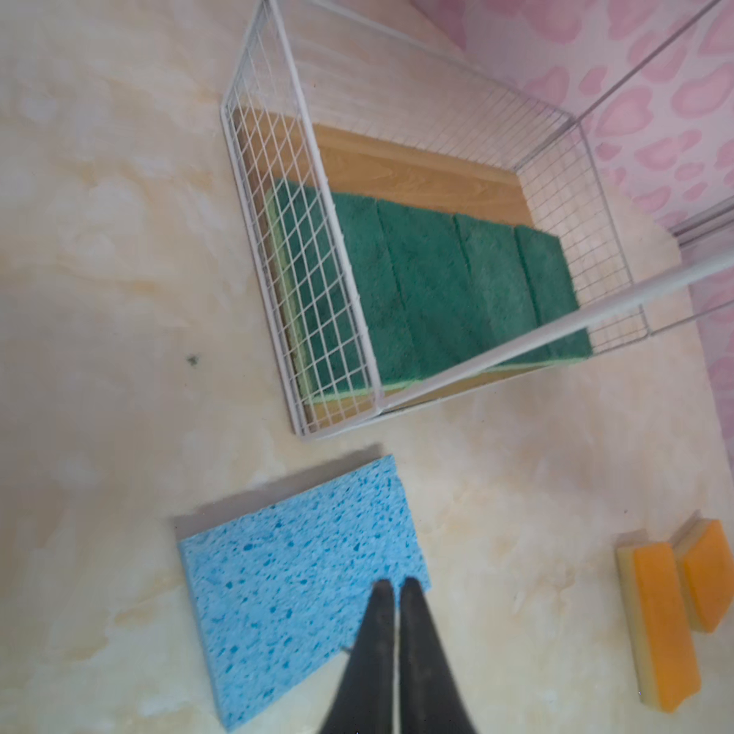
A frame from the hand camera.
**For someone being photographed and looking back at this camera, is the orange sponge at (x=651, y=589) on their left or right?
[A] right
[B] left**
B

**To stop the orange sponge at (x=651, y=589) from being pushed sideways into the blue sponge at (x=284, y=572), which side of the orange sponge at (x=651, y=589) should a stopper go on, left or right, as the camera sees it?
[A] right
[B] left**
B

